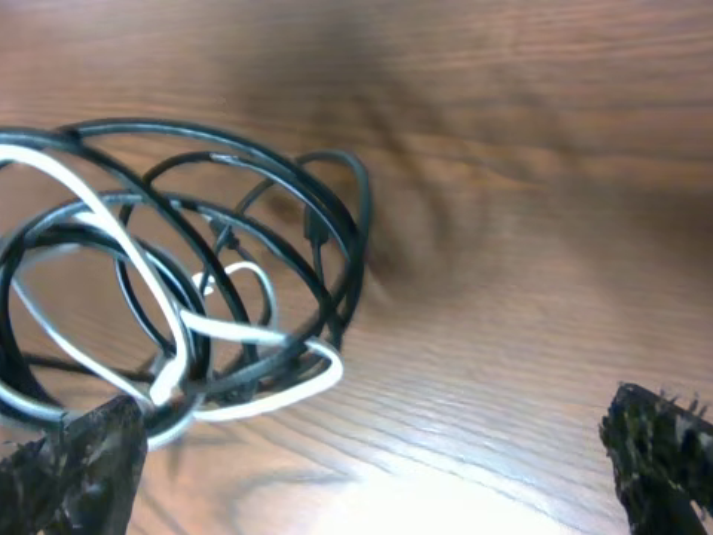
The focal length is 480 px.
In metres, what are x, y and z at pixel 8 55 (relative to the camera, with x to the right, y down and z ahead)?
(-0.411, -0.250, 0.569)

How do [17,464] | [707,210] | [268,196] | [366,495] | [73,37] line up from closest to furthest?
[17,464] → [707,210] → [366,495] → [268,196] → [73,37]

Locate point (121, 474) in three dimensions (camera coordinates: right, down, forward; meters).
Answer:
(-0.044, 0.039, 0.090)

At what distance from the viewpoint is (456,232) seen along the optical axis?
27.9 cm

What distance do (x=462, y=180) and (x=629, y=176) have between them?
0.285 ft

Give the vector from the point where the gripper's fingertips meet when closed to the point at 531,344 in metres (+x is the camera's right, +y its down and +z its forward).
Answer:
(0.089, 0.005, 0.153)

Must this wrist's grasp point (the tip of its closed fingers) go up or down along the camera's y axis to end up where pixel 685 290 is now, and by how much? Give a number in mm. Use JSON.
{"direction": "up", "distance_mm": 24}

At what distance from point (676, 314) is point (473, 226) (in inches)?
4.27

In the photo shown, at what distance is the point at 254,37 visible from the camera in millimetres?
389

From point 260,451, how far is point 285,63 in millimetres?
280

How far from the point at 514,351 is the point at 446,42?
0.199 meters

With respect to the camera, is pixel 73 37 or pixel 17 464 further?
pixel 73 37

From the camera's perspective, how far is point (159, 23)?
451mm

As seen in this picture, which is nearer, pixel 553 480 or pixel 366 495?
pixel 553 480

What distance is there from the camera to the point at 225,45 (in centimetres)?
40.3

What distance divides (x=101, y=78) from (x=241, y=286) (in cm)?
29.4

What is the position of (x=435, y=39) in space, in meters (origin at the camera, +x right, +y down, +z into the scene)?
(0.052, -0.149, 0.312)

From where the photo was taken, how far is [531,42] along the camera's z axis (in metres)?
0.282

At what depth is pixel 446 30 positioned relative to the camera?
1.016ft

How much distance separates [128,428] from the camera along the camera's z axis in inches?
3.65

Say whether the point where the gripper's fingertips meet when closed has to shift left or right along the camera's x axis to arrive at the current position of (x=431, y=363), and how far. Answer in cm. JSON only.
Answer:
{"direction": "right", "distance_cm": 4.1}

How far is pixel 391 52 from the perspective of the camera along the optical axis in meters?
0.326

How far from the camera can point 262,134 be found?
1.192 ft

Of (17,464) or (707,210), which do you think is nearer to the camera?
(17,464)

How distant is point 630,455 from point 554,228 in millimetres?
183

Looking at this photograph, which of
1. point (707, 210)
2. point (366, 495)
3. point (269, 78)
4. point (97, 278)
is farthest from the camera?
point (97, 278)

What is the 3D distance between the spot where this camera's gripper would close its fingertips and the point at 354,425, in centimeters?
19.7
